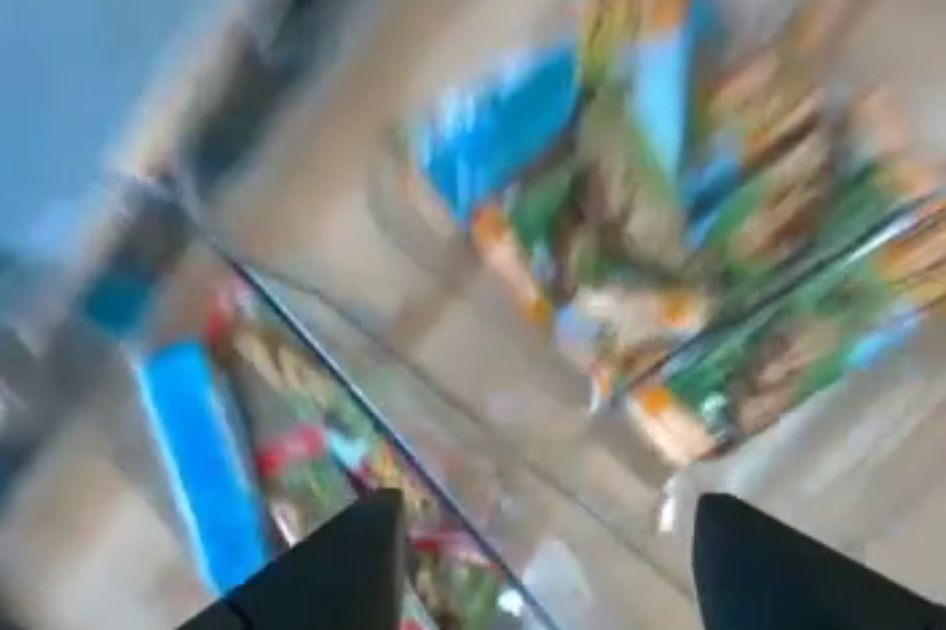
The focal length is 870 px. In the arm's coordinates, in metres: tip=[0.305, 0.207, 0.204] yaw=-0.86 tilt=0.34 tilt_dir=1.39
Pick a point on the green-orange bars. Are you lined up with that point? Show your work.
Green-orange bars: at (775, 274)
Spot straight below the gripper: (639, 394)
Error right in the picture ~ 0.042 m
Error up in the picture ~ 0.039 m
Picture right, in the arm's axes = (cos(yaw), sin(yaw)) = (cos(-0.86), sin(-0.86)) = (0.652, -0.758)
Picture up, in the arm's axes = (-sin(yaw), cos(yaw)) = (0.758, 0.652)
Move = error right * picture right + error up * picture up = 0.042 * (0.652, -0.758) + 0.039 * (0.758, 0.652) = (0.057, -0.006) m
Target = tip + move = (0.305, 0.207) + (0.057, -0.006) = (0.362, 0.201) m
Length of the move = sqrt(0.057**2 + (-0.006)**2) = 0.057 m
Lined up (within 0.02 m)? 0.057 >= 0.02, so no
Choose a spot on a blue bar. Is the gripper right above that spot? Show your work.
Blue bar: at (199, 459)
Spot straight below the gripper: (639, 394)
Error right in the picture ~ -0.163 m
Error up in the picture ~ -0.027 m
Picture right, in the arm's axes = (cos(yaw), sin(yaw)) = (cos(-0.86), sin(-0.86)) = (0.652, -0.758)
Picture up, in the arm's axes = (-sin(yaw), cos(yaw)) = (0.758, 0.652)
Move = error right * picture right + error up * picture up = -0.163 * (0.652, -0.758) + (-0.027) * (0.758, 0.652) = (-0.127, 0.106) m
Target = tip + move = (0.305, 0.207) + (-0.127, 0.106) = (0.178, 0.313) m
Length of the move = sqrt((-0.127)**2 + 0.106**2) = 0.165 m
Lined up (within 0.02 m)? 0.165 >= 0.02, so no
